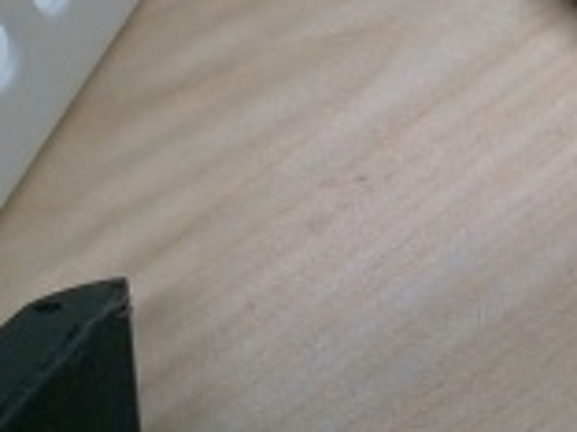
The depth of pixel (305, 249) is 0.12 meters.
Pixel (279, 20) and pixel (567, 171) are 0.06 meters apart.
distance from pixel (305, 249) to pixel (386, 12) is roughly 0.05 meters
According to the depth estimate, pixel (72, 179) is 0.13 meters from the camera.
